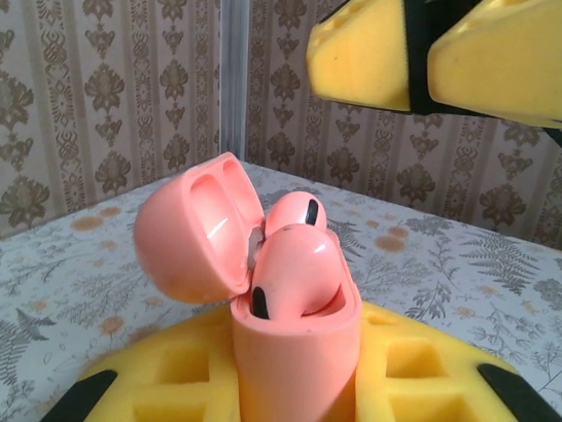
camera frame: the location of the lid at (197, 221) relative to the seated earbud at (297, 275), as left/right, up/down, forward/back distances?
0.6 inches left, 0.4 inches up, 0.3 inches back.

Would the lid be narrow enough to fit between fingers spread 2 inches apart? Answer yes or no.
Yes.

